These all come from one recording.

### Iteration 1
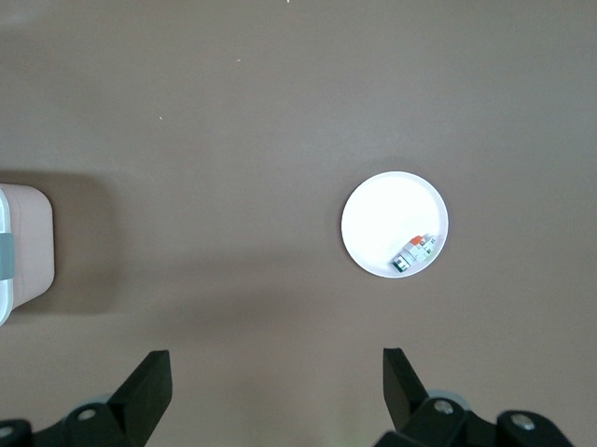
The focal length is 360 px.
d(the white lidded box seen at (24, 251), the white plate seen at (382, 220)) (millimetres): 572
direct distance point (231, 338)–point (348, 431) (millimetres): 282

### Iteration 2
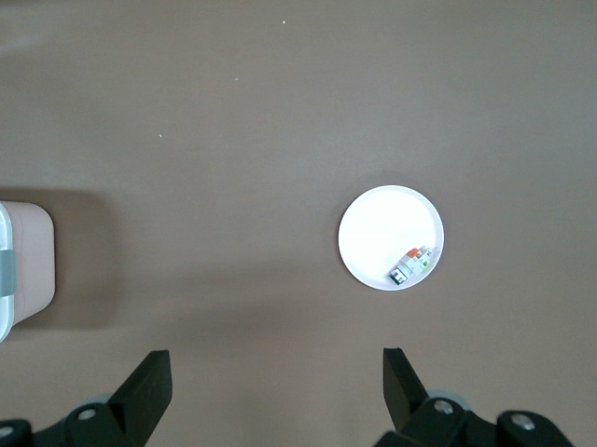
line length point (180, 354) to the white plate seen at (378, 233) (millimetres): 425

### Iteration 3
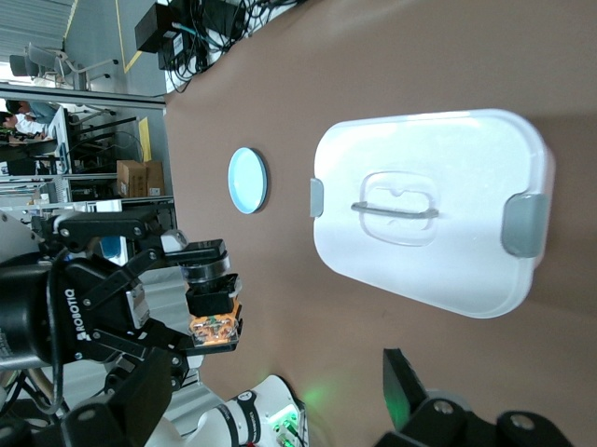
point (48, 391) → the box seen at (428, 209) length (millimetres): 427
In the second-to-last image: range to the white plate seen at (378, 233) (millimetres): 642
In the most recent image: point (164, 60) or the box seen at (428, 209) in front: box seen at (428, 209)
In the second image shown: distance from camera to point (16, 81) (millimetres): 634
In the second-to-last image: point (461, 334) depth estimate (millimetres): 657
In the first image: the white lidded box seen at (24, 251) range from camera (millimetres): 544
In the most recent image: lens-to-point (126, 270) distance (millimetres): 247
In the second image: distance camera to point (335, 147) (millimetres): 639
